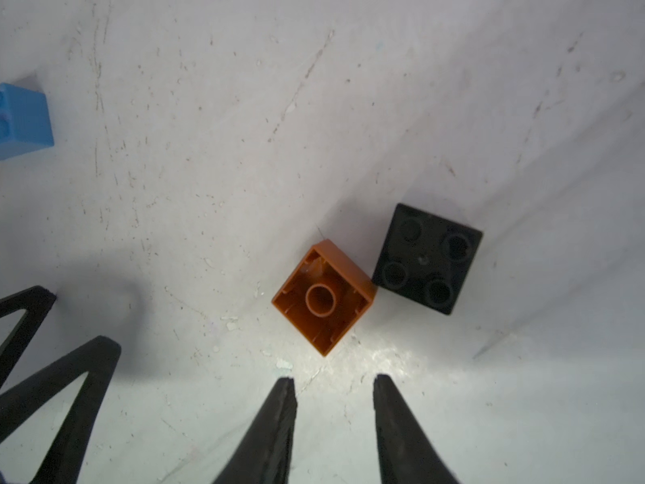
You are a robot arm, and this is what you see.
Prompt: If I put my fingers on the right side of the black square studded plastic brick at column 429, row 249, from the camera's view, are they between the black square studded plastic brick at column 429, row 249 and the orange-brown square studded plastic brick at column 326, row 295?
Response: no

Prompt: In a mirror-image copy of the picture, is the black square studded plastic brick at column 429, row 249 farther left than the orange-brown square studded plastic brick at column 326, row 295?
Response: yes

